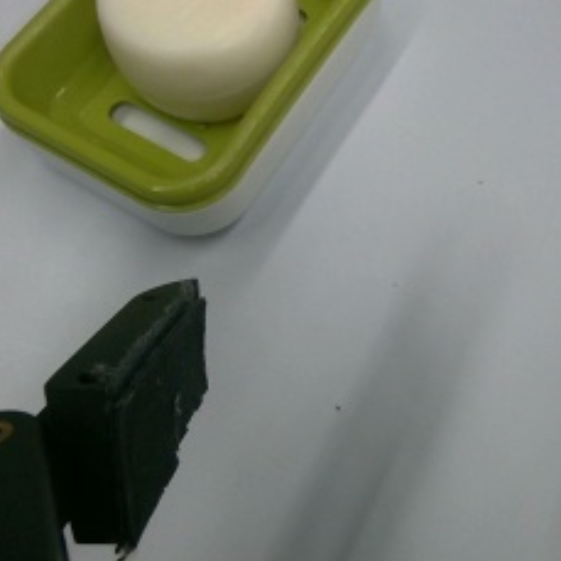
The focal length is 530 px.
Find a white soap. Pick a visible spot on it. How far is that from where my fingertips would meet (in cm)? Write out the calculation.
Where the fingertips would meet: pixel (390, 314), depth ≈ 11.4 cm
White soap: pixel (197, 40), depth ≈ 16.7 cm
Forward = object depth - fingertip depth = 16.7 - 11.4 = 5.3 cm
Right of the fingertips ≈ -5.6 cm
Down from the fingertips ≈ -8.3 cm
Straight-line distance = √(forward² + right² + down²) = √(5.3² + (-5.6)² + (-8.3)²) = 11.3 cm
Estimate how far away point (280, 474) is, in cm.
16.8
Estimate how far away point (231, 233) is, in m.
0.195
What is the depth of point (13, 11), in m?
0.232
